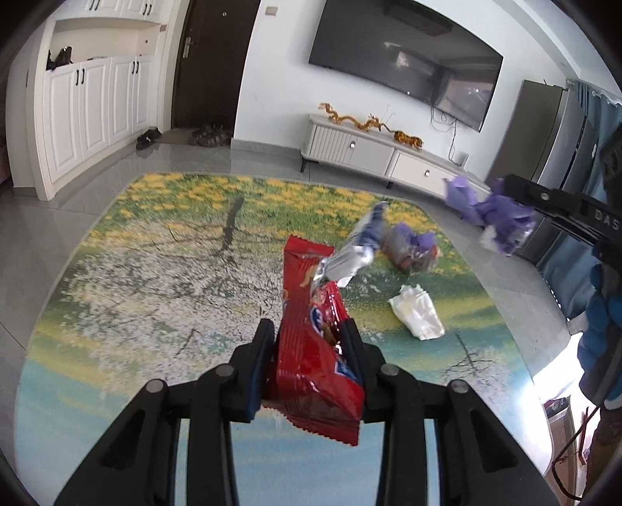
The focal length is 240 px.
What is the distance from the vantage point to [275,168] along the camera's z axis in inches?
63.57

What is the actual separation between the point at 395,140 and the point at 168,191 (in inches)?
69.23

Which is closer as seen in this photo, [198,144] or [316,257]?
[316,257]

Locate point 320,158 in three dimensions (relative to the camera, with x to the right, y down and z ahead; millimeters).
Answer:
(91, -735, 1575)

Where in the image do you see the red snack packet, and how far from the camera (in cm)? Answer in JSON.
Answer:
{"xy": [311, 350], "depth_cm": 8.0}

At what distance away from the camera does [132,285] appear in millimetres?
190

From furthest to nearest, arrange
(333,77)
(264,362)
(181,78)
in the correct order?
(181,78)
(333,77)
(264,362)

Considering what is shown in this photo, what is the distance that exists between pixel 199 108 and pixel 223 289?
2.70 m

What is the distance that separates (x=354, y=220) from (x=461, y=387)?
0.33 m

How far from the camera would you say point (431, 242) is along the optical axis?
1.002 ft

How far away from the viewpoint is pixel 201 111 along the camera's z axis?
6.677ft

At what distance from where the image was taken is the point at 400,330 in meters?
0.23

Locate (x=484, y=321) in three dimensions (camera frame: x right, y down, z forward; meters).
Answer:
(0.245, 0.082, 0.258)

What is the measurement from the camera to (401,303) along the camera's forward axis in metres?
0.24

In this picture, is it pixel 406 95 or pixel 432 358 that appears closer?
pixel 432 358

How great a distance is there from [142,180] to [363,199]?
1.371 ft

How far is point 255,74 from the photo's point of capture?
138.2 cm

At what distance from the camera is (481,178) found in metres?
1.85
